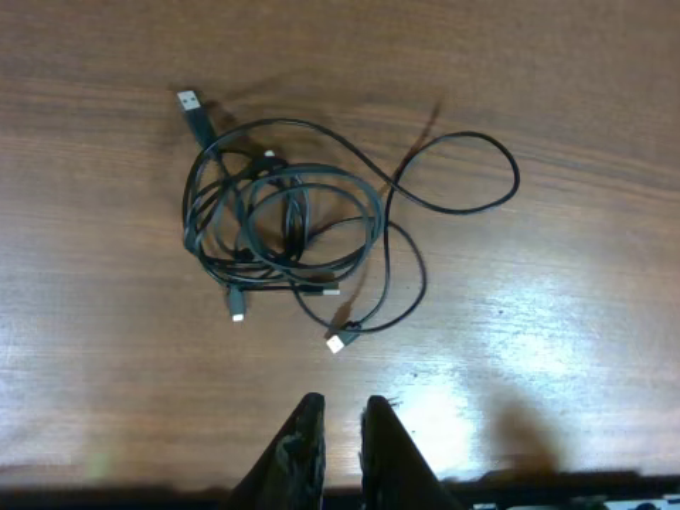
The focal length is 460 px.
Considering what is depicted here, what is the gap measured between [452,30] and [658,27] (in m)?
0.17

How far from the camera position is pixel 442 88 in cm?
33.8

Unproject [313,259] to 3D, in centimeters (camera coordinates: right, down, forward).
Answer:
(-2.0, 0.4, 36.7)

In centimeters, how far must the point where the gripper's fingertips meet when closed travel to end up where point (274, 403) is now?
33.0

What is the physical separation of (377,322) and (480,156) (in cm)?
16.0

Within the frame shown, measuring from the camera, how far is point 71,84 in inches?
11.94

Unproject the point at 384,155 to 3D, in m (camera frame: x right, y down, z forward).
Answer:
(0.034, -0.075, 0.348)

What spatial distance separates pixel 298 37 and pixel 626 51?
0.26 metres

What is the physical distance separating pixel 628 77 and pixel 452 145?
0.15 m

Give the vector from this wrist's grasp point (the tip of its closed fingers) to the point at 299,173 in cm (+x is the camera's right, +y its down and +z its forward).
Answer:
(-3.1, -9.3, 24.1)

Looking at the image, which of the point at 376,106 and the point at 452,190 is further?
the point at 452,190

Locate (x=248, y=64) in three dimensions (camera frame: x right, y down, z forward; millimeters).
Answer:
(-62, -130, 314)

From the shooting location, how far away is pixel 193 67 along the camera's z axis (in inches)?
12.21

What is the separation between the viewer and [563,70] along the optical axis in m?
0.35

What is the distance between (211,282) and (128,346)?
8.5 centimetres

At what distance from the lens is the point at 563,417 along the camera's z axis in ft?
1.52

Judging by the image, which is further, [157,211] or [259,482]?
[157,211]

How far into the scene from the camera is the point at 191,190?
0.33m

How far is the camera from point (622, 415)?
0.47 m

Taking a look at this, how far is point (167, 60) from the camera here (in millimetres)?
307

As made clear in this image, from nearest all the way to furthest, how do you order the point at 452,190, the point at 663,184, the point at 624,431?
the point at 452,190, the point at 663,184, the point at 624,431

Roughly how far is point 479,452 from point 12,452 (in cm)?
42.0

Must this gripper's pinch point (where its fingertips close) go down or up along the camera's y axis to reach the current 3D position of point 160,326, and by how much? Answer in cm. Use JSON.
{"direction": "down", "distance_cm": 2.3}

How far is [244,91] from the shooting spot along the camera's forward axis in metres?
0.32

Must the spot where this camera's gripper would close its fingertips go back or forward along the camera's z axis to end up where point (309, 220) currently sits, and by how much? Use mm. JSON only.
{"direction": "forward", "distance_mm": 261}

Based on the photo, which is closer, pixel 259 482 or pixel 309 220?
pixel 259 482

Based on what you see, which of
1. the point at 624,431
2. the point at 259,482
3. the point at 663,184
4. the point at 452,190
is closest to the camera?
the point at 259,482
